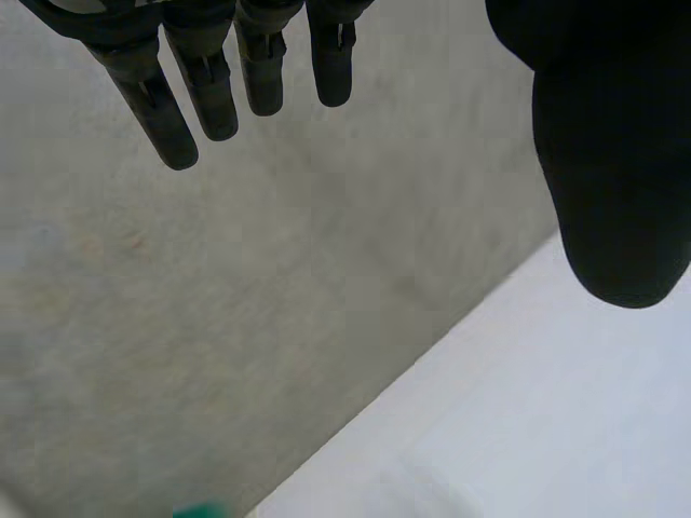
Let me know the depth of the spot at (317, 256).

approximately 26.2 in

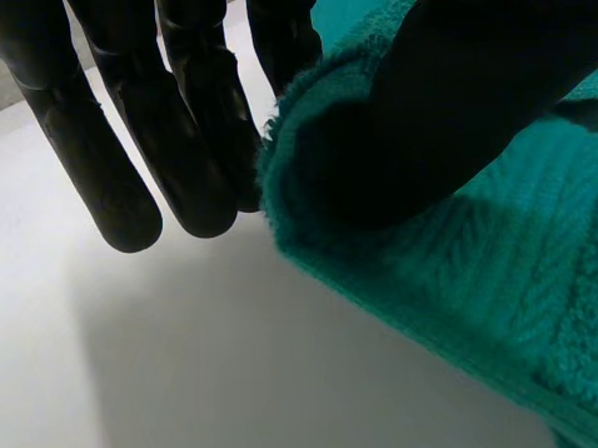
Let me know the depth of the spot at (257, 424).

approximately 4.3 in

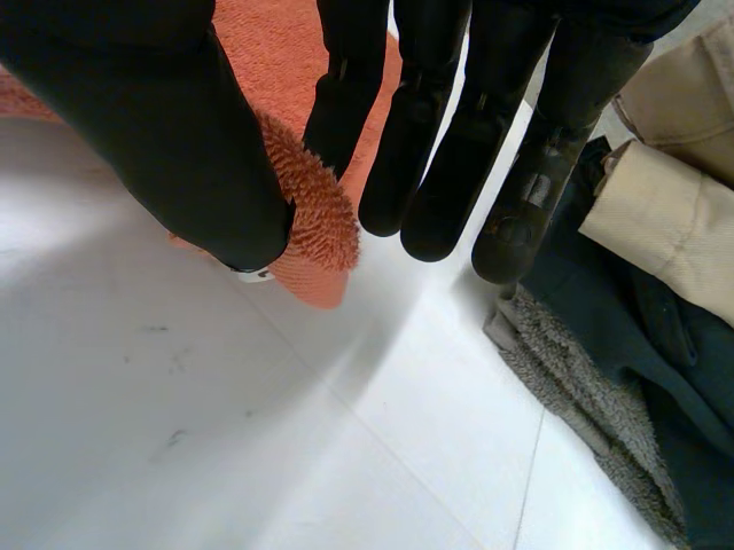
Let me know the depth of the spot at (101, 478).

approximately 4.5 in

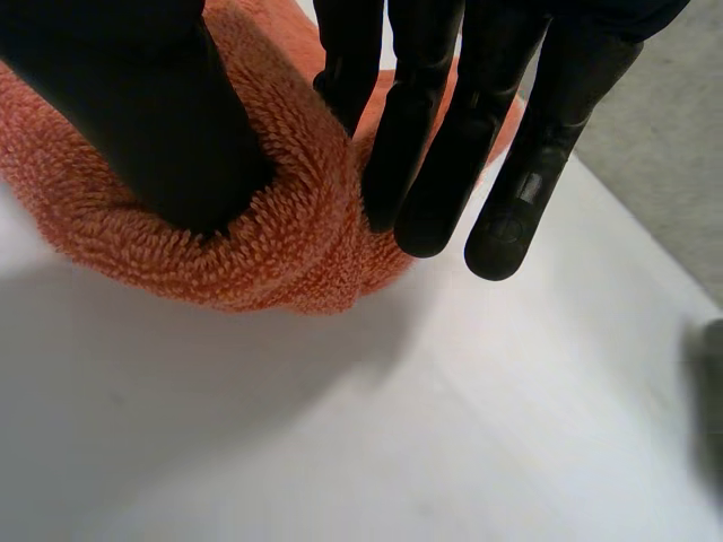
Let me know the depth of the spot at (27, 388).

approximately 3.7 in

